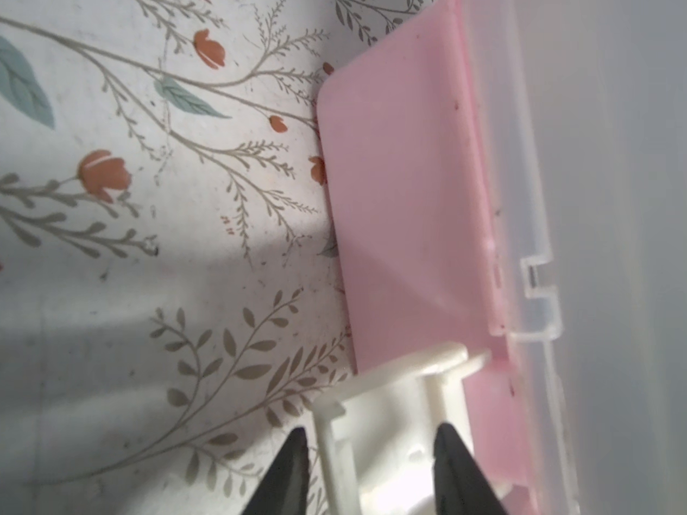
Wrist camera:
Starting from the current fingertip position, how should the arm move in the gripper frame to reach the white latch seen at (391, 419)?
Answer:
right 0.006 metres, then up 0.005 metres, then forward 0.004 metres
